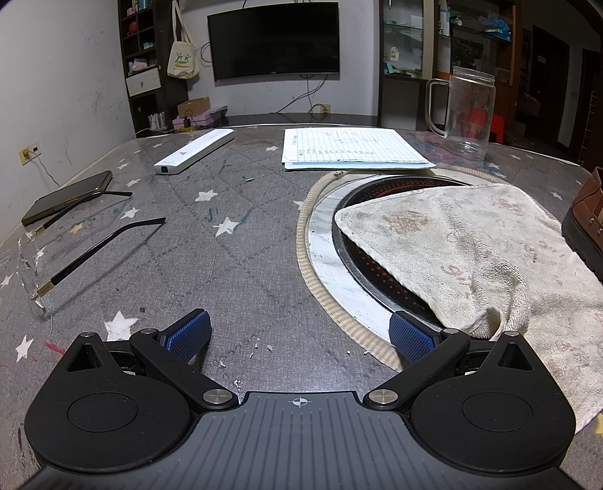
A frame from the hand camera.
> Report the depth difference of pixel (211, 104) with respect to pixel (372, 159). In centimeters, please.
181.4
> Measured from the camera, is pixel (416, 184) farther than pixel (127, 167)? True or false?
False
> What depth does the camera see pixel (119, 215) at in centimeters?
26.5
> At what distance from the camera does pixel (365, 111) appear in centimeters?
206.6
> Please report the distance between the lens and pixel (127, 209). In centimeters, please.
27.3
